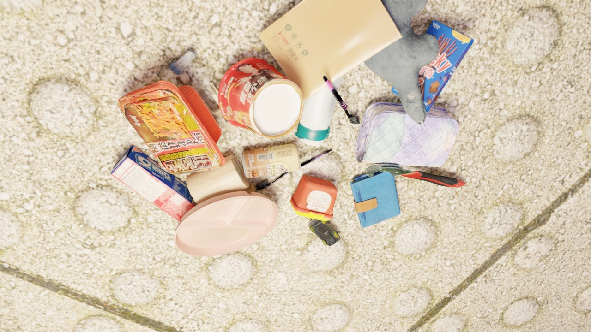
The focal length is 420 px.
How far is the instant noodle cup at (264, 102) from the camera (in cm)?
77.1
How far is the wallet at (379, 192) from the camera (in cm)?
98.1
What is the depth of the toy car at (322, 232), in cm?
100.3
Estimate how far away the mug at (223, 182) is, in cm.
89.2
